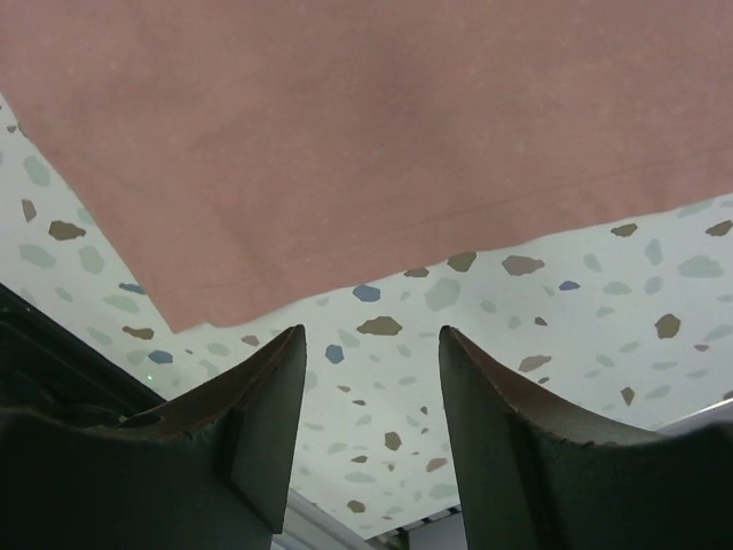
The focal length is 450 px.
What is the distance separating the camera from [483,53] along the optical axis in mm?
191

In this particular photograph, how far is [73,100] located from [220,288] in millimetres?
115

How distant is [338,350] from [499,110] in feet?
0.543

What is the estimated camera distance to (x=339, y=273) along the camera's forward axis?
0.832 ft

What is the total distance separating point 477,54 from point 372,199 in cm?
8.1

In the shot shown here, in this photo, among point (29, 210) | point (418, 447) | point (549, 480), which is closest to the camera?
point (549, 480)

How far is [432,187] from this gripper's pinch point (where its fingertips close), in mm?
104

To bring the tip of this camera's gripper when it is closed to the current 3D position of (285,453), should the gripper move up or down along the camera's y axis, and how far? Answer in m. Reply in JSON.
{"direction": "down", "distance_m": 0.026}

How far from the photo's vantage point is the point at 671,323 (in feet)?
0.870

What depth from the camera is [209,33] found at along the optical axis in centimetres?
19.0

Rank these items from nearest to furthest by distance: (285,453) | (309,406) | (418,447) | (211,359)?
1. (285,453)
2. (211,359)
3. (309,406)
4. (418,447)

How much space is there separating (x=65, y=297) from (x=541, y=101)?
28.4 cm

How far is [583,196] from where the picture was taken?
0.224 m

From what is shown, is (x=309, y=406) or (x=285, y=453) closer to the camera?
(x=285, y=453)

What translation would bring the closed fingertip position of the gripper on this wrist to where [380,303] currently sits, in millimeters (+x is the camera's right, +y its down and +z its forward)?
(4, -6, 115)

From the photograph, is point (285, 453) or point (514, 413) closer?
point (514, 413)

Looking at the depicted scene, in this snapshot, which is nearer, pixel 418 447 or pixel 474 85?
pixel 474 85

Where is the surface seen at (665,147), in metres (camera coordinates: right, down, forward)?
(0.137, -0.063, 0.210)

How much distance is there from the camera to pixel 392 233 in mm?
239

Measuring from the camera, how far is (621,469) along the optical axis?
45 mm

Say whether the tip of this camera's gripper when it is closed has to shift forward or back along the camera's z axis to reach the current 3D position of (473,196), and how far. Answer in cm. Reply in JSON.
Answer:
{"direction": "forward", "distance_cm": 7.7}

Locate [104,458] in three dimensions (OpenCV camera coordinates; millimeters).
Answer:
(-27, 18, 45)

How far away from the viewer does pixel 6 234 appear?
0.806 feet

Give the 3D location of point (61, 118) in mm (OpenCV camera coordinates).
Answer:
(-149, -77, 211)

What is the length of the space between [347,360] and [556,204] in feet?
0.505

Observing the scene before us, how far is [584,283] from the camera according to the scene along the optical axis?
253 mm
